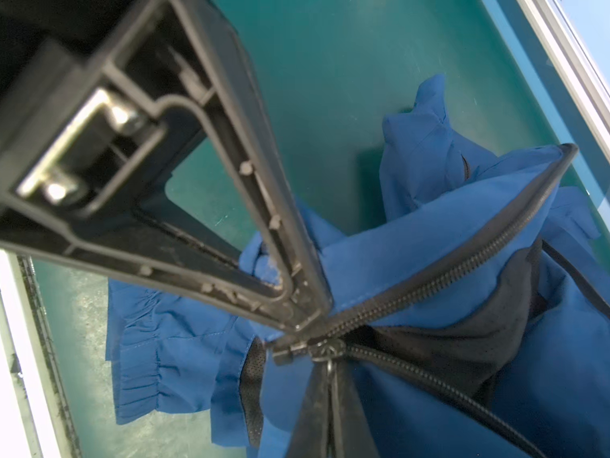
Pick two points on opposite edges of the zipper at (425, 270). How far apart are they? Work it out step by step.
Actual span: about 12.5 cm
Edges: (301, 355), (561, 177)
Apparent span = sqrt((561 - 301)^2 + (355 - 177)^2) = 315 px
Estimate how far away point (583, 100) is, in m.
0.381
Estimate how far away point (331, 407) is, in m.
0.073
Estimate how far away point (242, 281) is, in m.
0.079
